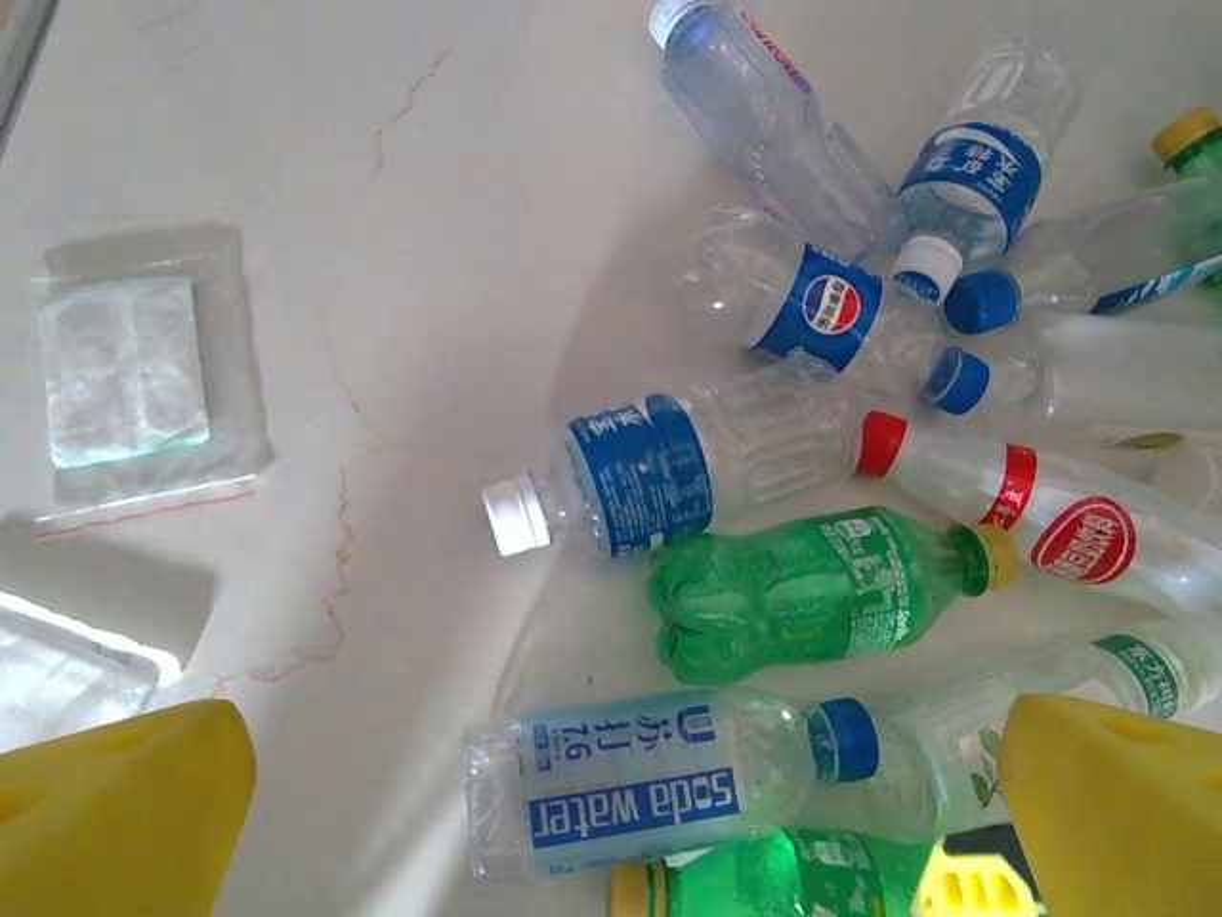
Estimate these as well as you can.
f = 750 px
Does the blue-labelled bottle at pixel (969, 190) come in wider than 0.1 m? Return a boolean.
False
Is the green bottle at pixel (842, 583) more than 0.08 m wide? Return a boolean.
False
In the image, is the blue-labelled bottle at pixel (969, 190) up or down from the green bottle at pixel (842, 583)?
Up
